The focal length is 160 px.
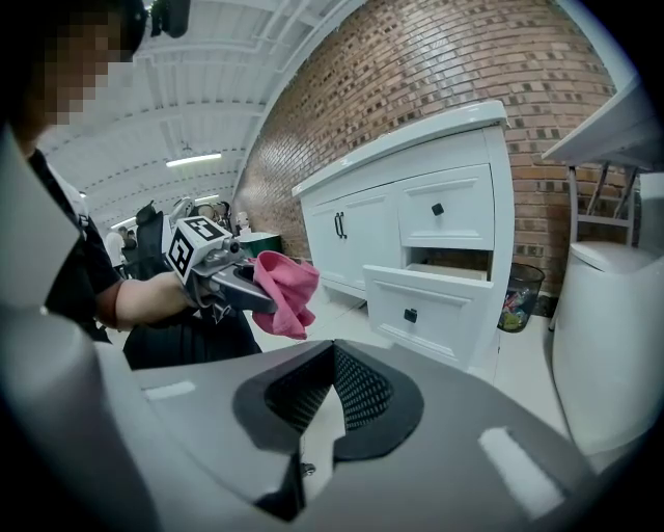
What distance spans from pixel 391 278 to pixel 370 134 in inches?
44.64

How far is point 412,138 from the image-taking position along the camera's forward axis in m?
0.34

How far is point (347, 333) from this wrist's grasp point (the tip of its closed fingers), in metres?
0.76

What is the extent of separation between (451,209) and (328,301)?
0.93 metres

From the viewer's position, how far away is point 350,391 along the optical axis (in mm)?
80

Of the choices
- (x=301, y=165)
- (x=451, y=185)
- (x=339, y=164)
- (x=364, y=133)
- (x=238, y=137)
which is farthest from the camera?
(x=238, y=137)

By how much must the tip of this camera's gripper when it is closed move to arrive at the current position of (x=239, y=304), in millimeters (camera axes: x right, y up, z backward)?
(-120, 0, -81)

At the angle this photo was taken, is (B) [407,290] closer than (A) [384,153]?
Yes

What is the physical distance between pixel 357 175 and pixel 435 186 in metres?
0.31

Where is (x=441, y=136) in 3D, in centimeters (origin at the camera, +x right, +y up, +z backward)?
(29.3, 35.3, -30.7)

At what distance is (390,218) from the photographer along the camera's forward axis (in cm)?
53.5

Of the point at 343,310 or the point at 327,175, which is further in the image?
the point at 343,310

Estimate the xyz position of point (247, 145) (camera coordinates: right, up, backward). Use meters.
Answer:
(-2.109, 2.898, -2.978)

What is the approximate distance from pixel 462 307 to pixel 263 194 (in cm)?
334.9

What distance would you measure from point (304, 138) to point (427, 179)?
5.473 feet

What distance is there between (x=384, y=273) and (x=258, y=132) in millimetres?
3586

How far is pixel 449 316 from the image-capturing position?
0.27m

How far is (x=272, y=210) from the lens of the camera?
8.498ft

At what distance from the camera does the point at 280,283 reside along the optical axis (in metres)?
0.18

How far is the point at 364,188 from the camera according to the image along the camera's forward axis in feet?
1.88

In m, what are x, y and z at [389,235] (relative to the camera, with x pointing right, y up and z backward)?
(0.205, 0.112, -0.560)

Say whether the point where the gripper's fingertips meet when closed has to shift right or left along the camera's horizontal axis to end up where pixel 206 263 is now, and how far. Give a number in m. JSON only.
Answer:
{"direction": "left", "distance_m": 0.166}

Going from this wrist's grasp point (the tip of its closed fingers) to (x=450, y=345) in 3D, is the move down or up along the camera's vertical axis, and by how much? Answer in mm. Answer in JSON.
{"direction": "down", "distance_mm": 124}

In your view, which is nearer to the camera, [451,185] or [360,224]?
[451,185]

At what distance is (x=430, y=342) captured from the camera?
1.046 feet

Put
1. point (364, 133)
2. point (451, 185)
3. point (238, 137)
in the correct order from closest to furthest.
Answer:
point (451, 185), point (364, 133), point (238, 137)

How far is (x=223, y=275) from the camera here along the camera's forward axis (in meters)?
0.18
